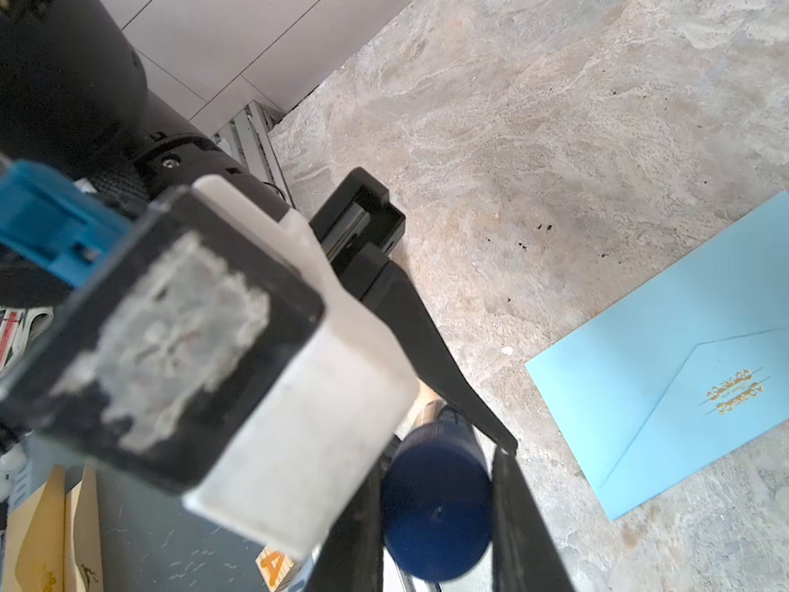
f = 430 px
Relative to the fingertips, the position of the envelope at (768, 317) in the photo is higher.
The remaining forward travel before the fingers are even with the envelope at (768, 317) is 17 centimeters.
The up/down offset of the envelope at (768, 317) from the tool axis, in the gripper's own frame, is 9 centimeters down.
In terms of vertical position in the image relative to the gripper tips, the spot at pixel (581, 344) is further up.
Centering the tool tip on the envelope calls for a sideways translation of 22 centimeters right.
